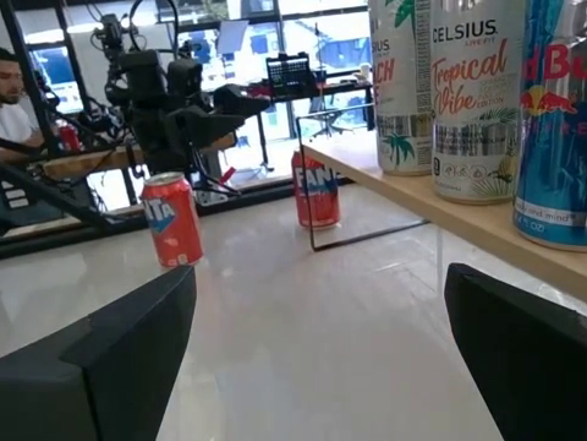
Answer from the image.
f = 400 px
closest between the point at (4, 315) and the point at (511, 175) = The point at (511, 175).
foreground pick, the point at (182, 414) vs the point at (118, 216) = The point at (182, 414).
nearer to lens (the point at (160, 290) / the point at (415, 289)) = The point at (160, 290).
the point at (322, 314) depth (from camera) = 43.5cm.
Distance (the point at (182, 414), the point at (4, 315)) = 37.9cm.
